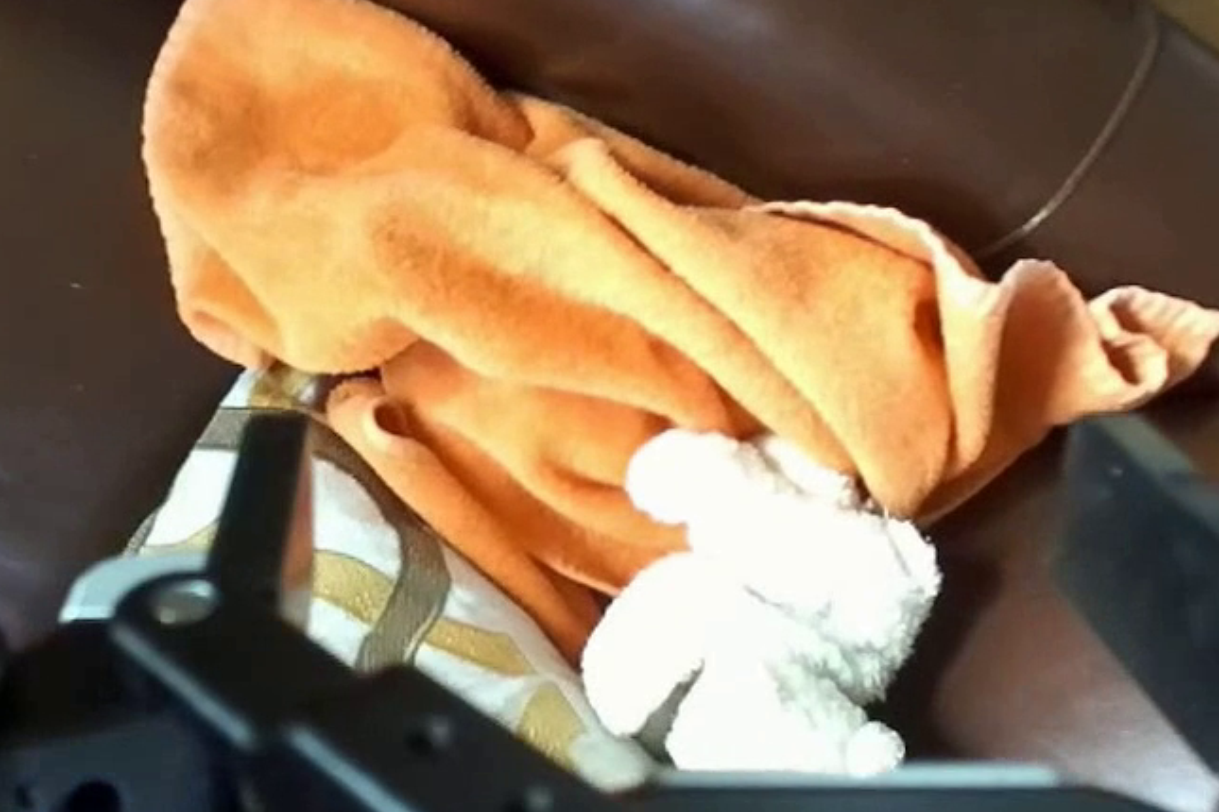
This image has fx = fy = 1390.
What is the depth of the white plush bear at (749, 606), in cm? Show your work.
Real span ≈ 10.6 cm
Opposite edges: (631, 582), (914, 641)
Span in the image = √((914 − 631)² + (641 − 582)²) = 289 px
Distance from the camera = focal length × real span / span in the image = 1390 × 10.6 / 289 = 51.0 cm
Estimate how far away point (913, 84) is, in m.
0.497
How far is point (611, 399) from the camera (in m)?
0.520
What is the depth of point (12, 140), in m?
0.604
